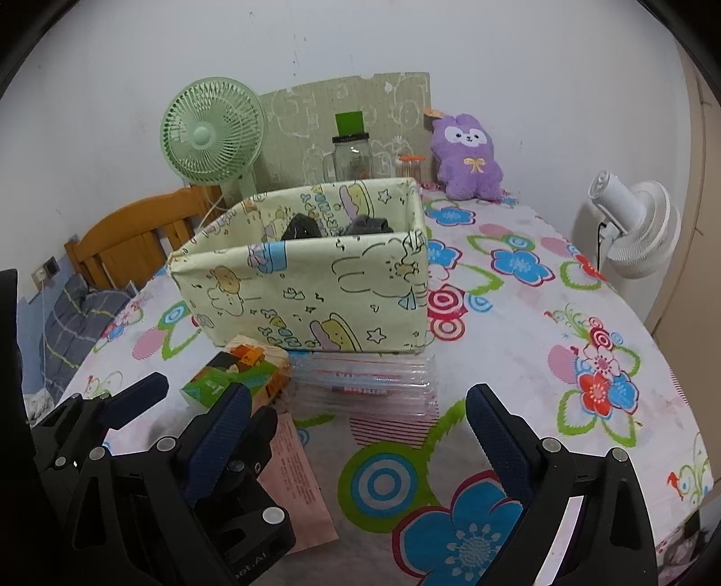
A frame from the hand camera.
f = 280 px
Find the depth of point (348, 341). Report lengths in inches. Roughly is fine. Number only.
8
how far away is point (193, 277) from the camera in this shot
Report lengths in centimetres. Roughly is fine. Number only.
18
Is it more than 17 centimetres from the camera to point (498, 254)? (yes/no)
Yes
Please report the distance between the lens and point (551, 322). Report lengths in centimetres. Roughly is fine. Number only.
21
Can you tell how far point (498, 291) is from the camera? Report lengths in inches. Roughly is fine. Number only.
10
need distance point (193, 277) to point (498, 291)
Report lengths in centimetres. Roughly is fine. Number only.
27
